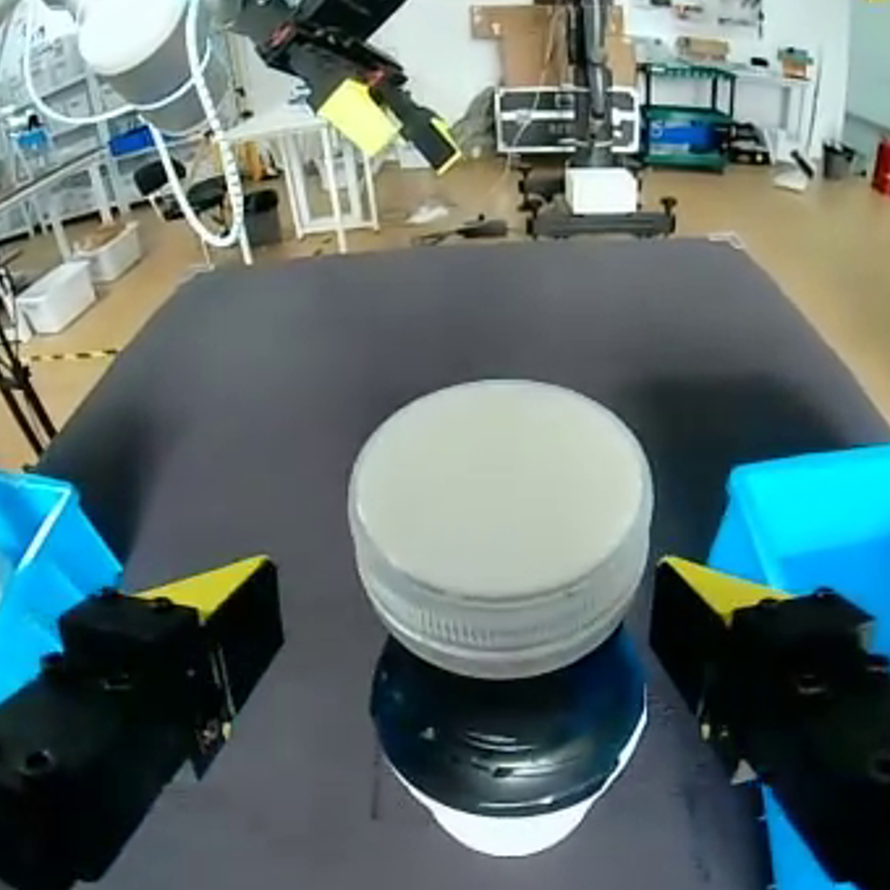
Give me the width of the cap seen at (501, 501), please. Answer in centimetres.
~3.7cm.

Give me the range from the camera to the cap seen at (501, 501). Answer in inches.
~2.6in.

